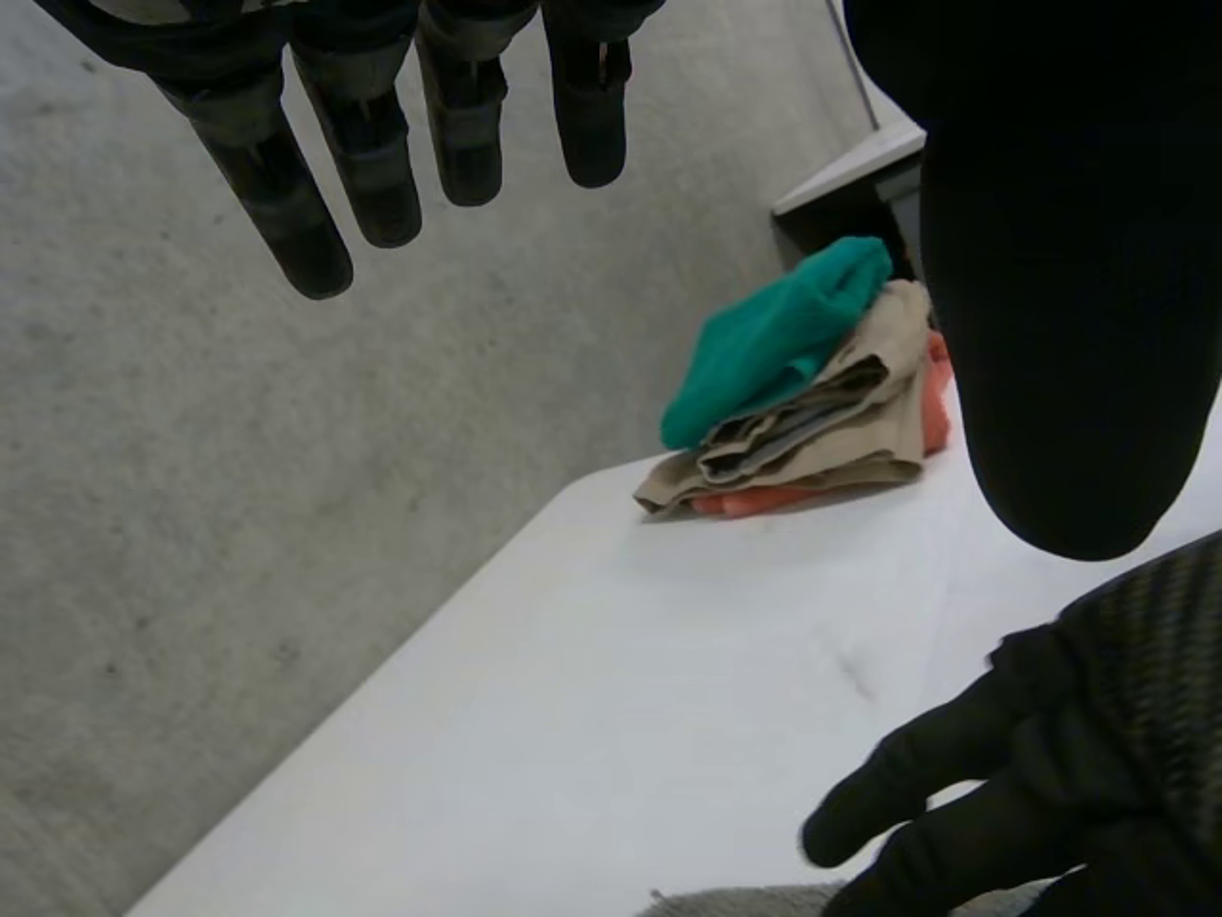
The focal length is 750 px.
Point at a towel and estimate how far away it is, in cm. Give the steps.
Position in the image: (760, 352)
Edges: (667, 409), (890, 271)
Apparent span = √((890 − 667)² + (409 − 271)²) = 262 px
Physical span ≈ 21.3 cm
Depth = focal length × physical span ÷ apparent span = 750 × 21.3 ÷ 262 = 61.0 cm
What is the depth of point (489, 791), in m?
0.457
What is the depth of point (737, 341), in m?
0.623
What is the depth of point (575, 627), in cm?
60.2
